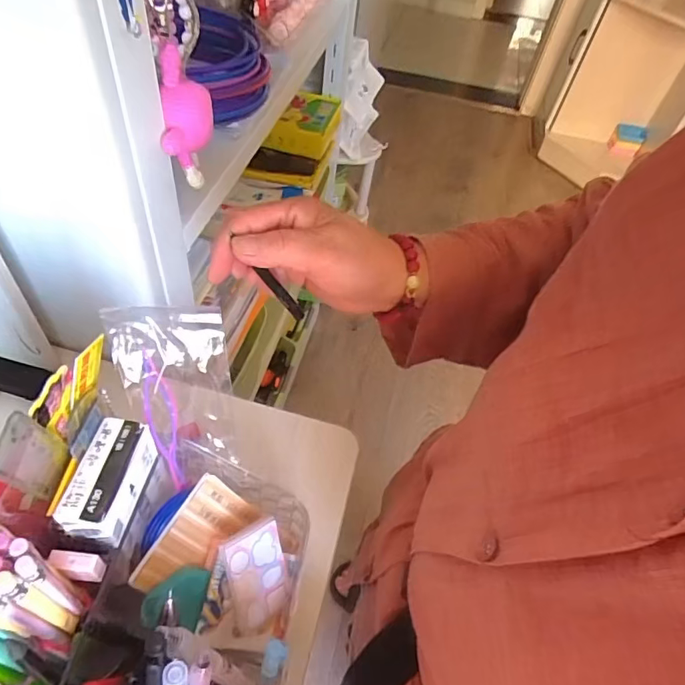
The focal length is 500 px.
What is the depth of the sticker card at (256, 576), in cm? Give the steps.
Edges: (244, 530), (268, 628)
Real size: about 6.5 cm
Size in pixels = sqrt((268 - 244)^2 + (628 - 530)^2) = 101 px
Distance from the camera = focal length * real size / size in pixels = 500 * 6.5 / 101 = 32.2 cm
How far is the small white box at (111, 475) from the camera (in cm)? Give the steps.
Edges: (139, 422), (80, 538)
Real size: about 7.1 cm
Size in pixels = sqrt((139 - 80)^2 + (538 - 422)^2) = 130 px
Distance from the camera = focal length * real size / size in pixels = 500 * 7.1 / 130 = 27.3 cm
